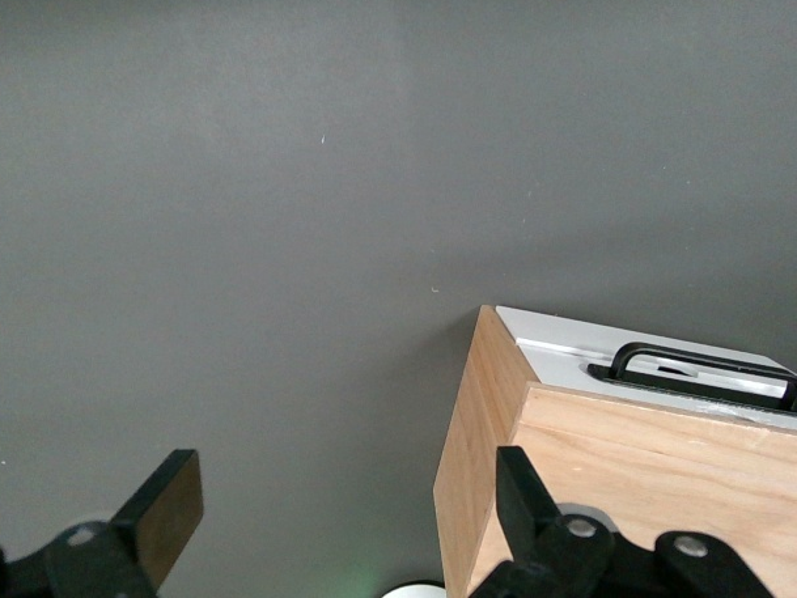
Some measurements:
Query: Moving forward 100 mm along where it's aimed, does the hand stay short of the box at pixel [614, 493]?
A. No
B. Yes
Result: B
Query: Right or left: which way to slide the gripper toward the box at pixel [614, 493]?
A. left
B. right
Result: B
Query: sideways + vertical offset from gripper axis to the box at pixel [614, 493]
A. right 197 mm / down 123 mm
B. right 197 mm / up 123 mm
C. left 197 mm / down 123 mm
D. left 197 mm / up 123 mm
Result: A
